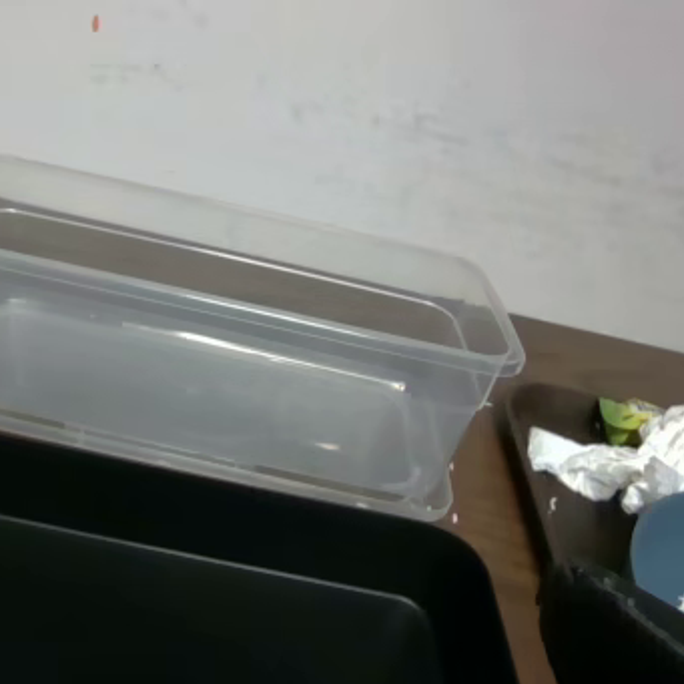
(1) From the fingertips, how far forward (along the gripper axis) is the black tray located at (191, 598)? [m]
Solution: about 0.136m
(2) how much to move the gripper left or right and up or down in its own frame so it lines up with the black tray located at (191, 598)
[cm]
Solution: left: 2.7cm, then down: 14.2cm
